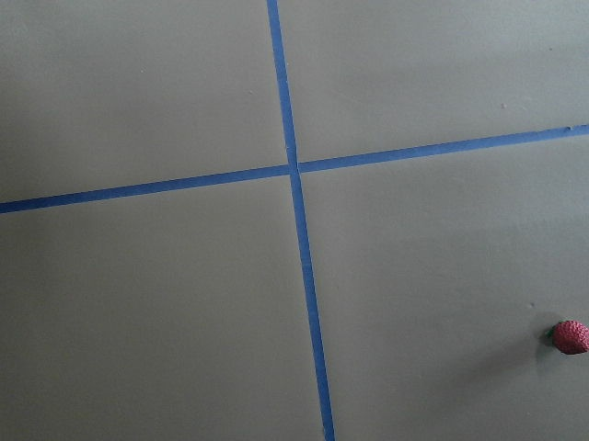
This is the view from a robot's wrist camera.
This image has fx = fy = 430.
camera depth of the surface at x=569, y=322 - 38.8cm
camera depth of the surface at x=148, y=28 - 41.2cm
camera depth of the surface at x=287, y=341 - 40.5cm
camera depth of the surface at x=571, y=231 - 40.2cm
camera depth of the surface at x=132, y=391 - 40.6cm
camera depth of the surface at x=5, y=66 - 41.4cm
